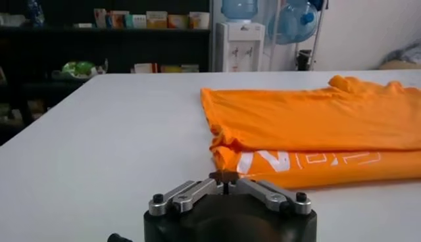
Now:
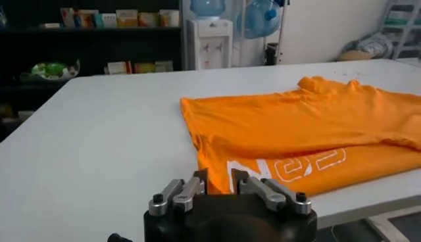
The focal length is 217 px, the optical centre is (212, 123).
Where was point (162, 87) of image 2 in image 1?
[191, 88]
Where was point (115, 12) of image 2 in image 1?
[145, 13]
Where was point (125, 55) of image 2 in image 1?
[152, 57]
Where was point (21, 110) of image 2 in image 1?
[49, 106]
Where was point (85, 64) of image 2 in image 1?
[113, 64]
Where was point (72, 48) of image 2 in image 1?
[102, 48]
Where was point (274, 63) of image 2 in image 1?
[306, 70]
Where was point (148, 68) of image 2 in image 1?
[174, 70]
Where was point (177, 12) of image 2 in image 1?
[208, 14]
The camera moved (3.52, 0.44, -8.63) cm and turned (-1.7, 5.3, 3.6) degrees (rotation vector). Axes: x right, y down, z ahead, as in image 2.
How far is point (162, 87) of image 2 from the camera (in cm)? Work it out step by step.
Match in image 1: (191, 88)
Lens distortion: small
With the camera's turn undone = (191, 88) rotated by (1.7, -5.3, -3.6) degrees = (168, 83)
Disparity in x = 168 − 162 = 6 px, too small to triangulate
Depth ≈ 59.5 cm
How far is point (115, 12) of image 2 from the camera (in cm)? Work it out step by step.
Match in image 1: (145, 13)
Lens distortion: small
With the camera's turn undone = (145, 13) rotated by (1.7, -5.3, -3.6) degrees = (114, 6)
Disparity in y = 6 − 12 = -6 px, too small to triangulate
Depth ≈ 165.3 cm
